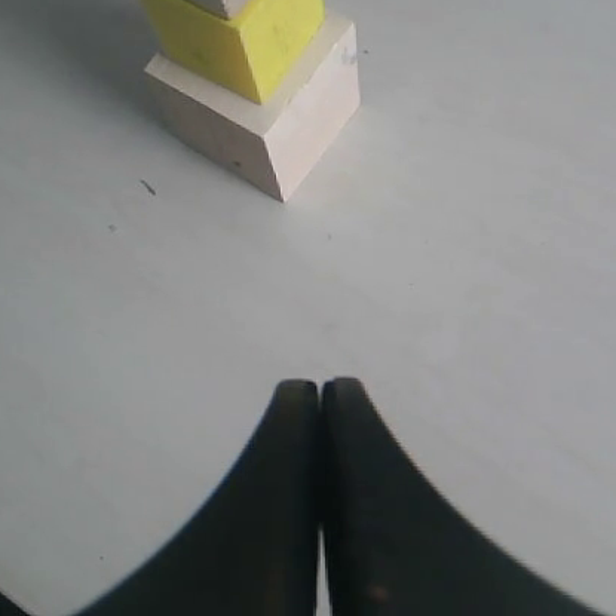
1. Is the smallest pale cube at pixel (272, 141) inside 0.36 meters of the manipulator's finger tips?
yes
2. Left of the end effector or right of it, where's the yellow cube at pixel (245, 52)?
Should be left.
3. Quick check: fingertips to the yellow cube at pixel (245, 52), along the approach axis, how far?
The yellow cube at pixel (245, 52): 0.229 meters.
